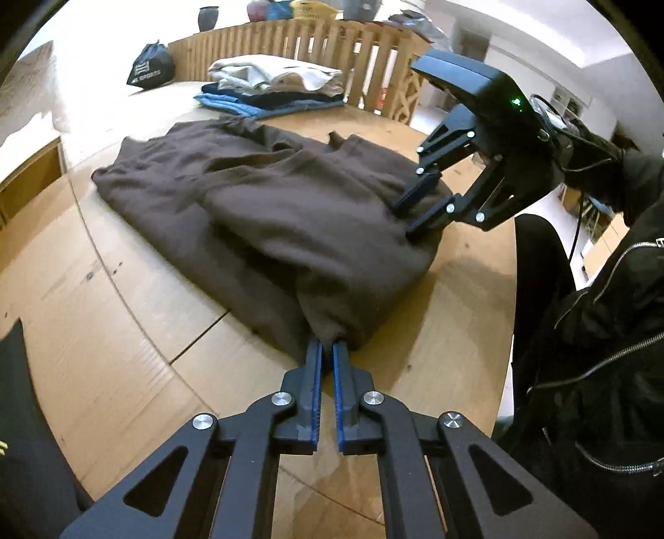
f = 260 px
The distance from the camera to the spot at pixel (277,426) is 69 millimetres.
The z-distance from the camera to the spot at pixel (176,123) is 323 millimetres.
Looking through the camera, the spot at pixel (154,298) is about 152 millimetres away.
